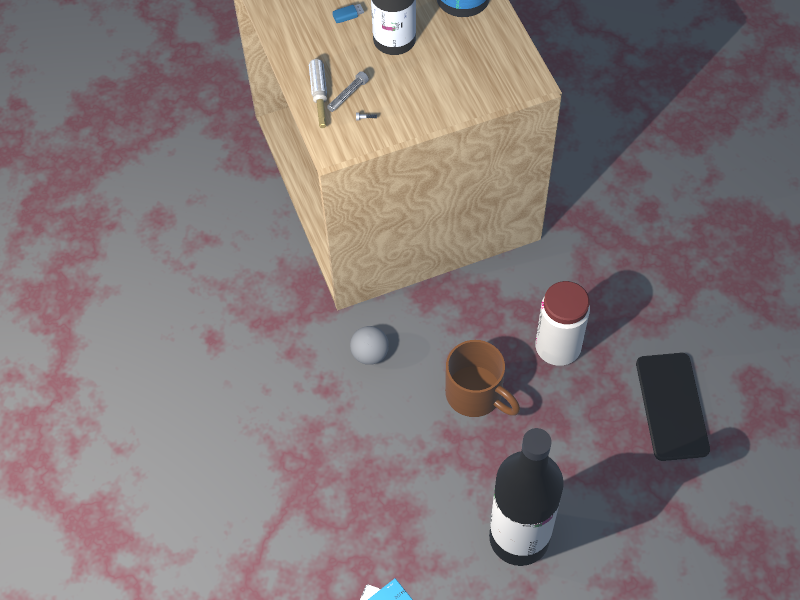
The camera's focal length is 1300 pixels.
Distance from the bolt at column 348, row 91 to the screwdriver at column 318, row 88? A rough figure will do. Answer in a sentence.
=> From the screwdriver at column 318, row 88 to the bolt at column 348, row 91 it is 4 cm.
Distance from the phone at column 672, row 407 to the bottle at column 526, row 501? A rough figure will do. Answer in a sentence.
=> From the bottle at column 526, row 501 to the phone at column 672, row 407 it is 35 cm.
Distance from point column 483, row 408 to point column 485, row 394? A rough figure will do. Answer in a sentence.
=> From point column 485, row 394 to point column 483, row 408 it is 4 cm.
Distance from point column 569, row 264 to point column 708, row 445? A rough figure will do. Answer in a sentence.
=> From point column 708, row 445 to point column 569, row 264 it is 32 cm.
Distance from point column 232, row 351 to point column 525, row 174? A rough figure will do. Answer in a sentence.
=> From point column 525, row 174 to point column 232, row 351 it is 46 cm.
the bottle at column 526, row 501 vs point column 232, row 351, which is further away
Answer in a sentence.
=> Looking at the bottle at column 526, row 501 and point column 232, row 351, the one further back is point column 232, row 351.
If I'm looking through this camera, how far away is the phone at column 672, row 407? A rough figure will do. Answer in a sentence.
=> The phone at column 672, row 407 is at a depth of 169 cm.
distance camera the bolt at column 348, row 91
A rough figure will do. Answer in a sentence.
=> The distance from the camera to the bolt at column 348, row 91 comes out to 155 cm.
